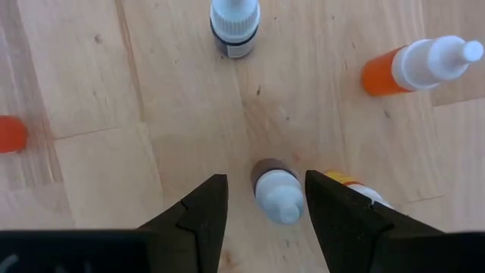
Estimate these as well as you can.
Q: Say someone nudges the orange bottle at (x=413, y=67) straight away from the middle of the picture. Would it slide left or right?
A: right
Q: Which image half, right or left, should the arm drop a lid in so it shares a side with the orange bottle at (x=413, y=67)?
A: right
